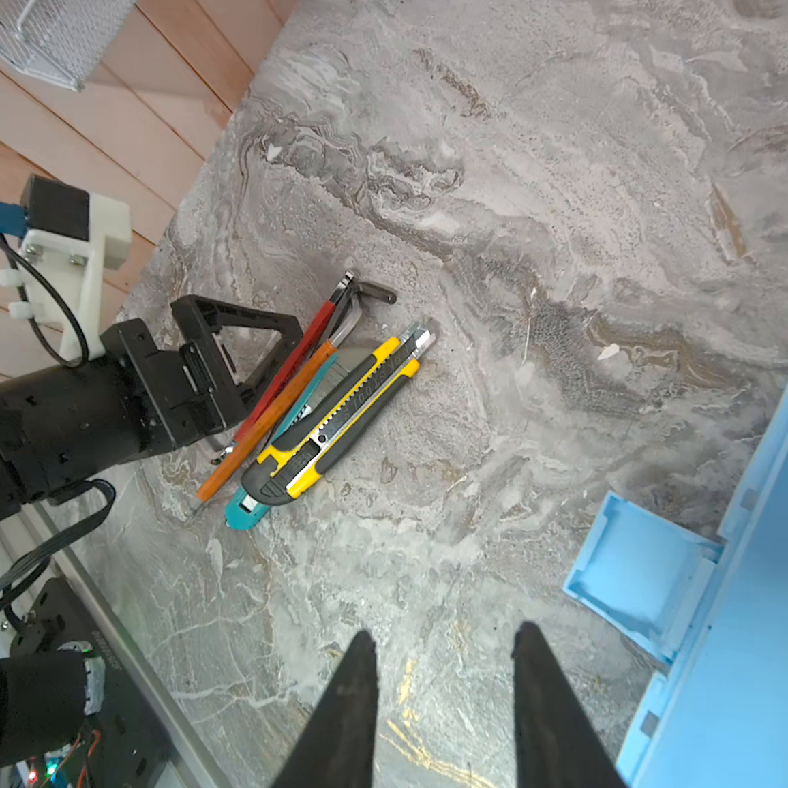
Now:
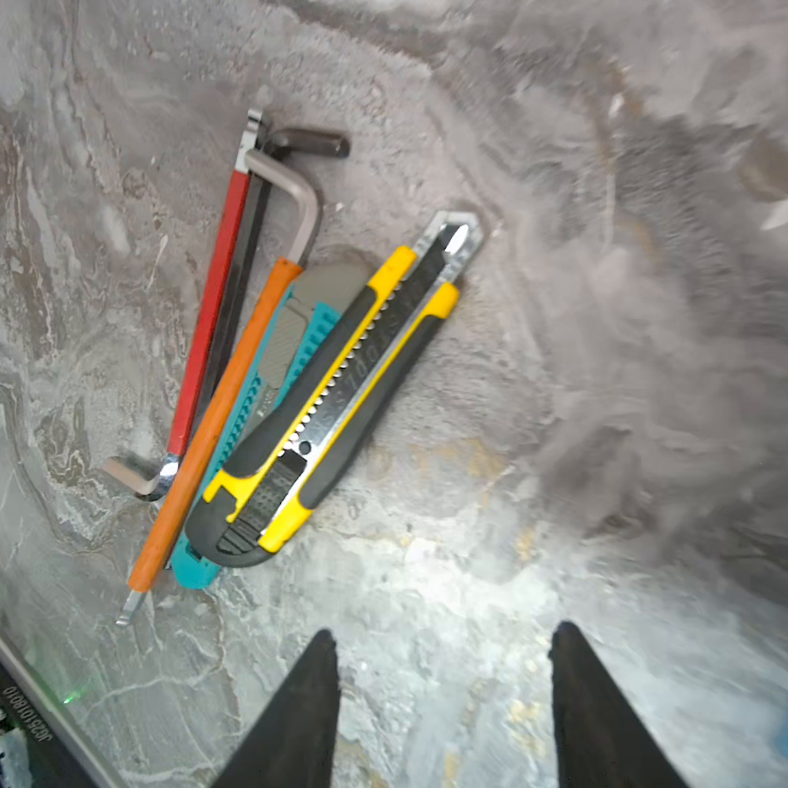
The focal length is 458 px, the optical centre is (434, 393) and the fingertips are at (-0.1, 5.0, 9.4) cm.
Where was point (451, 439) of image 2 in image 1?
[432, 460]
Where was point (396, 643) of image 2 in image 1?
[385, 585]
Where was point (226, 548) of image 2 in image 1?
[266, 492]
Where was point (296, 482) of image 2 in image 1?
[314, 457]
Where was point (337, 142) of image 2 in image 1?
[391, 295]
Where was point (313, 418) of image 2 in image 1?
[330, 422]
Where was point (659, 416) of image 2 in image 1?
[544, 451]
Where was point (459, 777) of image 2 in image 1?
[414, 673]
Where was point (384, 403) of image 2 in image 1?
[372, 420]
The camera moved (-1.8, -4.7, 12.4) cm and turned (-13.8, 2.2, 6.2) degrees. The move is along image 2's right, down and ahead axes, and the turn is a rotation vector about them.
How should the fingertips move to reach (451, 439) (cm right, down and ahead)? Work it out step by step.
In image 1: (432, 460)
Lens distortion: small
With the camera's turn undone = (432, 460) rotated by (13.8, -2.2, -6.2) degrees = (416, 350)
Disparity in y = 350 − 439 = -89 px
Pixels from centre = 350 − 393 = -43 px
Depth = (focal length × move down − pixels from centre × move ahead) ÷ disparity = (458 × (-4.7) − (-43) × 12.4) ÷ (-89) = (-2152.6 − (-533.2)) ÷ (-89) = -1619.4 ÷ (-89) = 18.2 cm
Right of the camera = (x − centre x) × depth ÷ focal length = (451 − 434) × 18.2 ÷ 458 = 0.7 cm
Down from the camera = (y − centre y) × depth ÷ focal length = (439 − 393) × 18.2 ÷ 458 = 1.8 cm
From the fingertips = (right, down, depth) − fingertips = (0.7, 1.8, 18.2) − (-0.1, 5.0, 9.4) = (0.8, -3.2, 8.8) cm
Between the fingers? no
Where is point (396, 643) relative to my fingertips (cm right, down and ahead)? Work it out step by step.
In image 1: (385, 585)
Lens distortion: small
With the camera's turn undone = (385, 585) rotated by (13.8, -2.2, -6.2) degrees = (385, 470)
Disparity in y = 470 − 643 = -173 px
Pixels from centre = 470 − 393 = 77 px
Depth = (focal length × move down − pixels from centre × move ahead) ÷ disparity = (458 × (-4.7) − 77 × 12.4) ÷ (-173) = (-2152.6 − 954.8) ÷ (-173) = -3107.4 ÷ (-173) = 18.0 cm
Right of the camera ≈ -1.5 cm
Down from the camera ≈ 9.3 cm
From the fingertips = (right, down, depth) − fingertips = (-1.5, 9.3, 18.0) − (-0.1, 5.0, 9.4) = (-1.4, 4.3, 8.6) cm
Between the fingers? no
